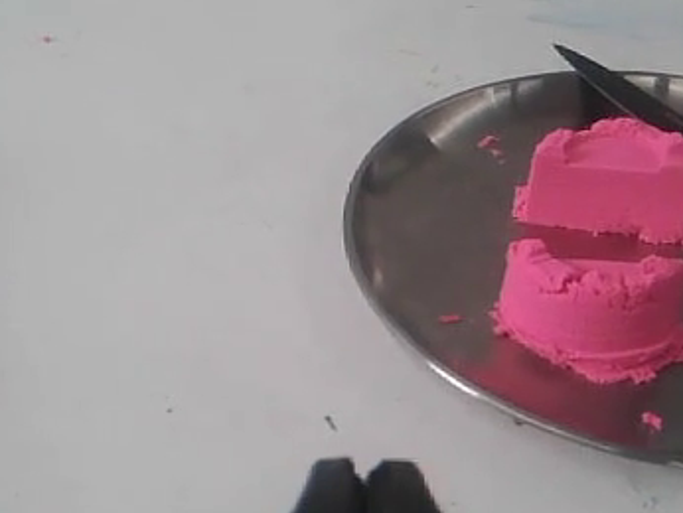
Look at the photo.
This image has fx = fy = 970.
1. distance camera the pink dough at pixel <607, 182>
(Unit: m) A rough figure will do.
0.39 m
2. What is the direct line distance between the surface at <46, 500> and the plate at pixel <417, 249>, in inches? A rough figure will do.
7 in
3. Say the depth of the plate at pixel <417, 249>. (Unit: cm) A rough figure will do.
40 cm
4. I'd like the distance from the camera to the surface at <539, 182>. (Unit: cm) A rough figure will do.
40 cm
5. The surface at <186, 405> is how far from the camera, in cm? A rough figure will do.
33 cm
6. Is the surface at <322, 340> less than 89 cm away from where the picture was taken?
yes
